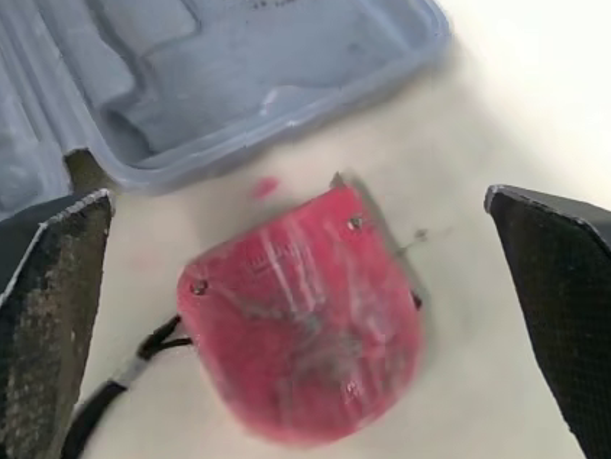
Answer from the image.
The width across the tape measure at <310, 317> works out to 6 centimeters.
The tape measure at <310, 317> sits 15 centimeters from the camera.
